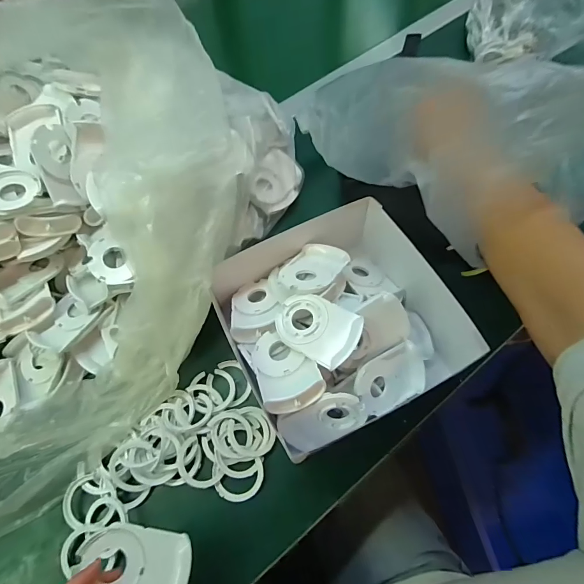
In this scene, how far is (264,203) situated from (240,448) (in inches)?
11.69

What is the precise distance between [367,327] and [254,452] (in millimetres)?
169

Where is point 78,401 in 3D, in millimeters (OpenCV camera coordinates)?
(-232, 118, 400)

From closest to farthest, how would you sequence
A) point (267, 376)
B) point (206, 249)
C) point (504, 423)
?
point (267, 376) → point (206, 249) → point (504, 423)

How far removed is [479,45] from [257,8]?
1935mm

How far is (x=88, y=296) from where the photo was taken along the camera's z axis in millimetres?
405

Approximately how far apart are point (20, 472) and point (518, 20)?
3.114 feet

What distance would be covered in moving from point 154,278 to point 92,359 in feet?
0.432

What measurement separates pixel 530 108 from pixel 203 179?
285mm

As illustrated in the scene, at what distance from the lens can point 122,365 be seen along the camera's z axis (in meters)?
0.389

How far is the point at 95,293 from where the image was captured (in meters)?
0.408

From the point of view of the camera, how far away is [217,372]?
42.3cm

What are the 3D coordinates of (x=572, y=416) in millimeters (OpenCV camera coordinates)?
(182, 81, 246)

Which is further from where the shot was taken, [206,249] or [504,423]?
[504,423]

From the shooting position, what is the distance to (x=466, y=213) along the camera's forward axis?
13.37 inches

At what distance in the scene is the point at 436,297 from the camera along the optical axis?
382 mm

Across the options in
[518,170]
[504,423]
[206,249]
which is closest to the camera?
[518,170]

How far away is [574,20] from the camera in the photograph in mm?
656

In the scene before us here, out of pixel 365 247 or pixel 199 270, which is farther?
pixel 365 247

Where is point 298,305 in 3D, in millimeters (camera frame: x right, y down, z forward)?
(6, 14, 372)

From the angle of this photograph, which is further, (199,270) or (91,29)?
(91,29)

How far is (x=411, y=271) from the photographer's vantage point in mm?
407

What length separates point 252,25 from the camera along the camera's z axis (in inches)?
86.19
